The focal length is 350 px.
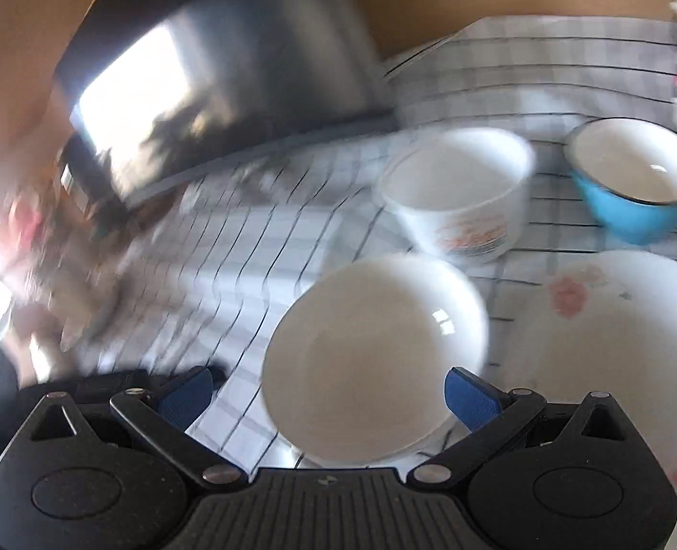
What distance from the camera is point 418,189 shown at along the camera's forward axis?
0.360 metres

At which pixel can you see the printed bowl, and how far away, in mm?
(456, 192), 370 mm

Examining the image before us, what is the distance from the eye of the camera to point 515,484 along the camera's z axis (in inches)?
1.94

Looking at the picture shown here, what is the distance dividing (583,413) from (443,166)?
1.087 feet

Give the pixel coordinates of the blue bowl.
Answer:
(634, 187)

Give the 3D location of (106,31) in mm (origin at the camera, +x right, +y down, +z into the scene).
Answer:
(-413, -447, 429)

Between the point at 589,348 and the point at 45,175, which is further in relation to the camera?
the point at 45,175

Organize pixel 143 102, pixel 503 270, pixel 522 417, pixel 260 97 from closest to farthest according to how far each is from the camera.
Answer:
pixel 522 417, pixel 503 270, pixel 260 97, pixel 143 102

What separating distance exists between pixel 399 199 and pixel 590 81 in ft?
0.920

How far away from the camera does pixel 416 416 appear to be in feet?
0.739

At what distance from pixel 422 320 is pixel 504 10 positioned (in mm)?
364

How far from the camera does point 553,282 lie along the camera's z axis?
0.221m

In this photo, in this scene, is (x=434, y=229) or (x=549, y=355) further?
(x=434, y=229)

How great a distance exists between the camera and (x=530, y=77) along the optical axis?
0.323 metres

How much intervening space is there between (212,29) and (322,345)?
0.414 meters

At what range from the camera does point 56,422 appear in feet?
0.203

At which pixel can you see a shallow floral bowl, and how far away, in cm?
(619, 360), 18.9 cm

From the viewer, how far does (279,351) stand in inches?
10.74

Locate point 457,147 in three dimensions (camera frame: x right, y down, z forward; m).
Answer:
(0.125, -0.134, 0.345)

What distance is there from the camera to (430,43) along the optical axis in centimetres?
35.8
